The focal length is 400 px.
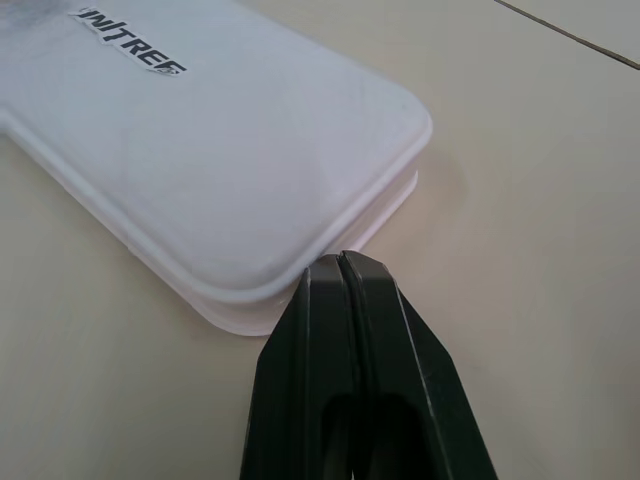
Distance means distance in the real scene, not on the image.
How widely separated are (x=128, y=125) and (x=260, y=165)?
40 mm

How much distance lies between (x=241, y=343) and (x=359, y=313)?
43 mm

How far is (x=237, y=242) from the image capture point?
0.088 m

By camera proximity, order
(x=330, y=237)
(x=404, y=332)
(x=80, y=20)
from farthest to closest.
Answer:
(x=80, y=20), (x=330, y=237), (x=404, y=332)

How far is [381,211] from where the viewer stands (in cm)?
11.2

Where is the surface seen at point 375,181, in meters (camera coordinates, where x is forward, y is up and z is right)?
(0.099, 0.015, 0.015)

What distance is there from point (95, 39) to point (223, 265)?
0.309ft

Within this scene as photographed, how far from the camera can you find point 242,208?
92 millimetres

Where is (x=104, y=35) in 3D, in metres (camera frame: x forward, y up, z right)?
(0.125, 0.066, -0.068)

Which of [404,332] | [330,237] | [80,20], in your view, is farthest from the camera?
[80,20]

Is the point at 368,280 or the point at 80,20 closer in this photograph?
the point at 368,280

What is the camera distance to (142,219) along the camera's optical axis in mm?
92

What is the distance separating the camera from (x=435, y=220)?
12.0cm

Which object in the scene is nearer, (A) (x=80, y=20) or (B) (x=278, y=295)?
(B) (x=278, y=295)

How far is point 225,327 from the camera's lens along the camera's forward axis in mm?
97

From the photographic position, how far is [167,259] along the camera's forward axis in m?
0.088

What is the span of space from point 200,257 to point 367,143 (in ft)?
0.171

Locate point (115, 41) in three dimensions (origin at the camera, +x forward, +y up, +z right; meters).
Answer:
(0.124, 0.063, -0.063)

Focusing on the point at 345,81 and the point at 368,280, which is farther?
the point at 345,81

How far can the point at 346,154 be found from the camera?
102mm

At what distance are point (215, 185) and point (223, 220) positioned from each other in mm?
11

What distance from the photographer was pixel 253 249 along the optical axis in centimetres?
8.7
